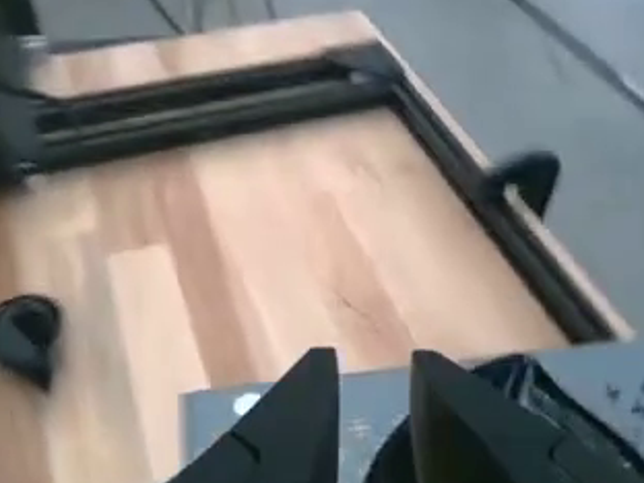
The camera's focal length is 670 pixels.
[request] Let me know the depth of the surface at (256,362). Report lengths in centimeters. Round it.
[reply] ~42 cm
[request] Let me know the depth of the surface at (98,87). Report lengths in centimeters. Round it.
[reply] ~62 cm
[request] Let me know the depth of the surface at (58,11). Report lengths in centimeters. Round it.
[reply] ~256 cm
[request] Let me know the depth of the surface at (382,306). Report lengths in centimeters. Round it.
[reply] ~46 cm
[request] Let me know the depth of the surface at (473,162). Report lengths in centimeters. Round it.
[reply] ~55 cm
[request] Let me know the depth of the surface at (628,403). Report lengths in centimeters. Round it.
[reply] ~25 cm
